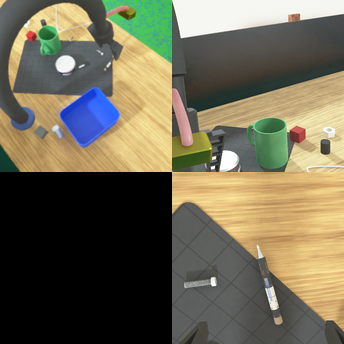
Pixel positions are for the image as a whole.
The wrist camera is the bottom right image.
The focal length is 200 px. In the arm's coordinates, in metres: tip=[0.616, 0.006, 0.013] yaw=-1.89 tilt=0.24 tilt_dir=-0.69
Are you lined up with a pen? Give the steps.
Pen: at (268, 286)
Going straight down, the gripper lands at: (261, 291)
Error right in the image ≈ 0.009 m
Error up in the image ≈ 0.008 m
Image right, in the arm's axes = (cos(yaw), sin(yaw)) = (cos(-1.89), sin(-1.89)) = (-0.314, -0.949)
Image up, in the arm's axes = (-sin(yaw), cos(yaw)) = (0.949, -0.314)
Move = error right × image right + error up × image up = 0.009 × (-0.314, -0.949) + 0.008 × (0.949, -0.314) = (0.005, -0.011) m
Target = tip + move = (0.616, 0.006) + (0.005, -0.011) = (0.621, -0.005) m
Length of the move = √(0.005² + (-0.011)²) = 0.012 m
Lined up (within 0.02 m)? 0.012 < 0.02, so yes
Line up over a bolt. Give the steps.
Bolt: at (201, 283)
Going straight down, the gripper lands at: (261, 291)
Error right in the image ≈ -0.060 m
Error up in the image ≈ 0.014 m
Image right, in the arm's axes = (cos(yaw), sin(yaw)) = (cos(-1.89), sin(-1.89)) = (-0.314, -0.949)
Image up, in the arm's axes = (-sin(yaw), cos(yaw)) = (0.949, -0.314)
Move = error right × image right + error up × image up = -0.060 × (-0.314, -0.949) + 0.014 × (0.949, -0.314) = (0.032, 0.053) m
Target = tip + move = (0.616, 0.006) + (0.032, 0.053) = (0.648, 0.059) m
Length of the move = √(0.032² + 0.053²) = 0.062 m
Already lined up (within 0.02 m)? 0.062 ≥ 0.02, so no
